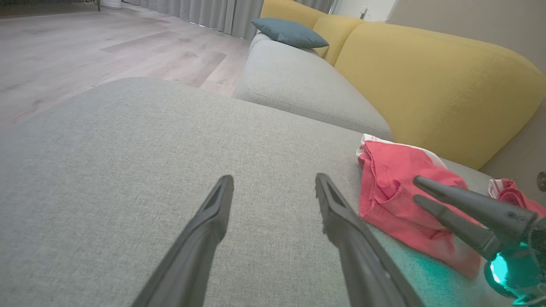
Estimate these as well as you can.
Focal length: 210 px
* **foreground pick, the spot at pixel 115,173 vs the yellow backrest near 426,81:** the spot at pixel 115,173
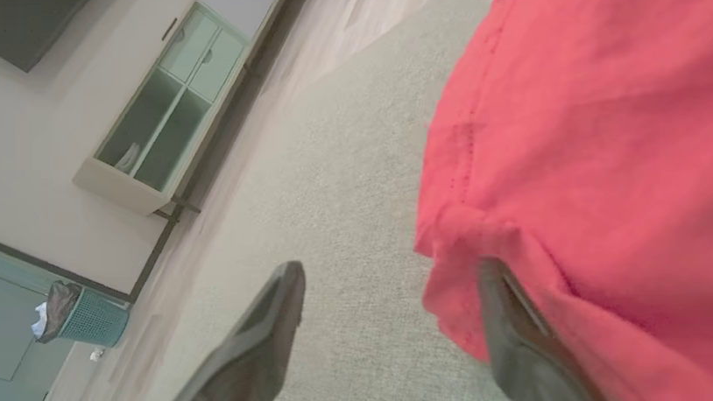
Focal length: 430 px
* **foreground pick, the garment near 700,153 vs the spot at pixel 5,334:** the garment near 700,153
